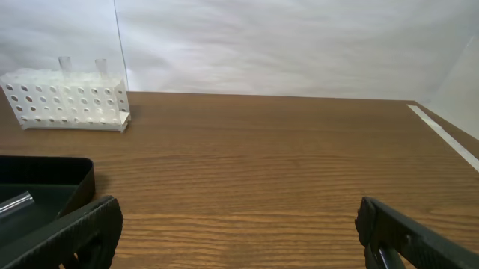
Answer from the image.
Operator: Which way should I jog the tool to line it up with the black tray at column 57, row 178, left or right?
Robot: Left.
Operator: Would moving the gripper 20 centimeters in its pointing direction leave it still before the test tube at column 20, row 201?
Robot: no
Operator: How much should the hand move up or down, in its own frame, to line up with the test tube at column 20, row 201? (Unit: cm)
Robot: Go 13.5 centimeters down.
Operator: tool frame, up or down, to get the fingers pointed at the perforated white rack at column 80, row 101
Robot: The gripper should go down.
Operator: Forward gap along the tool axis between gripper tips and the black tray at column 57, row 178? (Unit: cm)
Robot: Roughly 18.2 centimeters ahead of the tips.
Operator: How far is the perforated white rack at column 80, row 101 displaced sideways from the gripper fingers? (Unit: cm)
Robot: Around 28.0 centimeters to the left.
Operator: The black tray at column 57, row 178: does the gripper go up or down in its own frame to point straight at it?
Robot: Go down.
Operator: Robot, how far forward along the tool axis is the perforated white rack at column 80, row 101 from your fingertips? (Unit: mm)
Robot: It's 322 millimeters.
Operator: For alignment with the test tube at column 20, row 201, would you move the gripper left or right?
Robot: Hmm, left.
